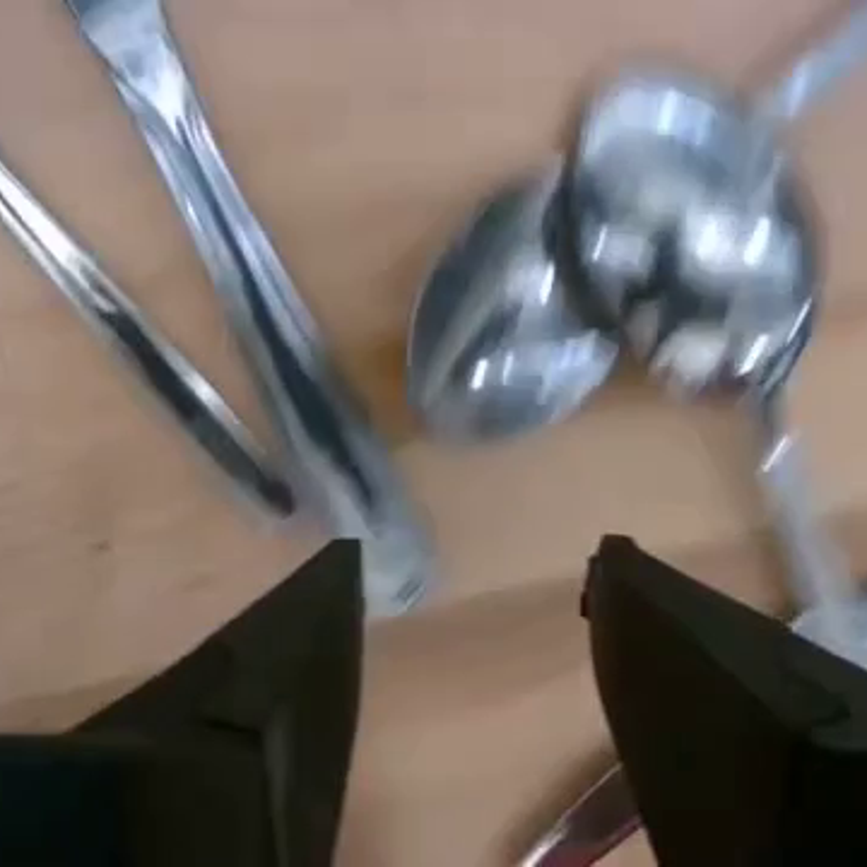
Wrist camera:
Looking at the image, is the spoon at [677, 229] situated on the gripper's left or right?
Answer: Going by the photo, right.
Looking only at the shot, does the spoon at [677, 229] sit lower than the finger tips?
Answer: No.
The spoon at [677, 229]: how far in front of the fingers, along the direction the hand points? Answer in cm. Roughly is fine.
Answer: Approximately 4 centimetres.
